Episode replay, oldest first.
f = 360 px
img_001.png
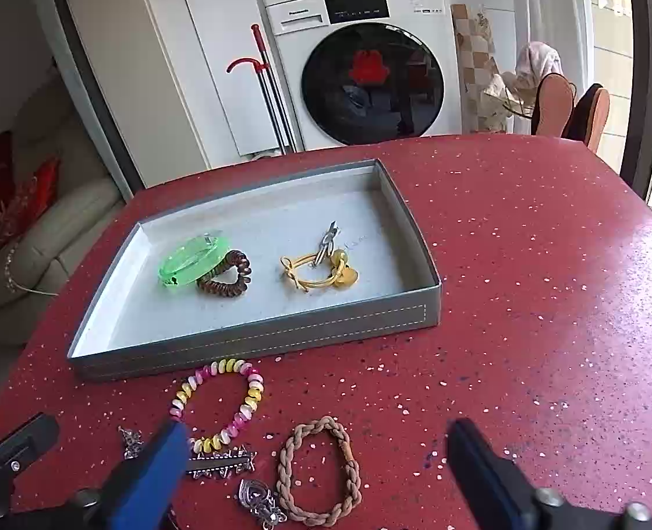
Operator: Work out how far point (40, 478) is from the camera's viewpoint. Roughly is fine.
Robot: around 183 millimeters
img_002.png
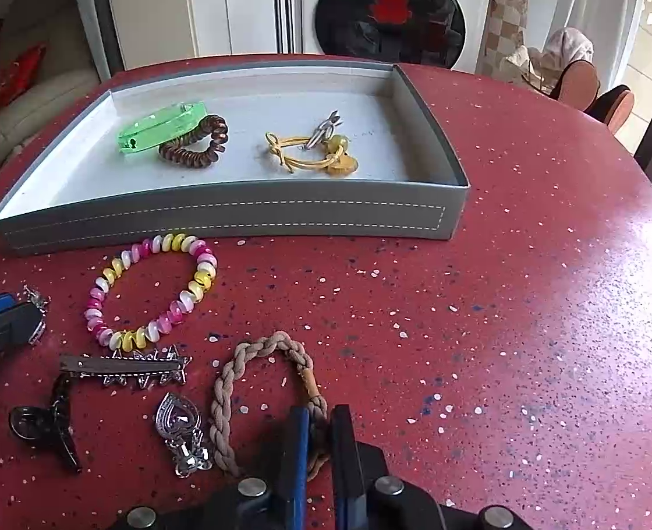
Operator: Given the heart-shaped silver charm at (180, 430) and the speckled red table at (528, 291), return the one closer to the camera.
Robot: the heart-shaped silver charm
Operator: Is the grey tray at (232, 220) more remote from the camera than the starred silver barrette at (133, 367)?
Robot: yes
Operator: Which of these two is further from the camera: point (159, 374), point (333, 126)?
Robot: point (333, 126)
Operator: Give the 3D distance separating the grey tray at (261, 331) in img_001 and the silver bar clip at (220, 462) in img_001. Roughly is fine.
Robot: around 86 millimeters
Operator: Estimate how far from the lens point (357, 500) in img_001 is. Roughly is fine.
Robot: around 150 millimeters
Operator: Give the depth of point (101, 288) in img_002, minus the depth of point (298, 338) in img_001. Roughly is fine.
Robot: -73 millimeters
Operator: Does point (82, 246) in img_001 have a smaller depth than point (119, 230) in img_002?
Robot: no
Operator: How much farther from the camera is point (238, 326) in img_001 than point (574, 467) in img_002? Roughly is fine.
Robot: 111 millimeters
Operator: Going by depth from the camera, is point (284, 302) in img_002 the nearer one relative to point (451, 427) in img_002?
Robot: no
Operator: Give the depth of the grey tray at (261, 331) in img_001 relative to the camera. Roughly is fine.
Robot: around 222 millimeters
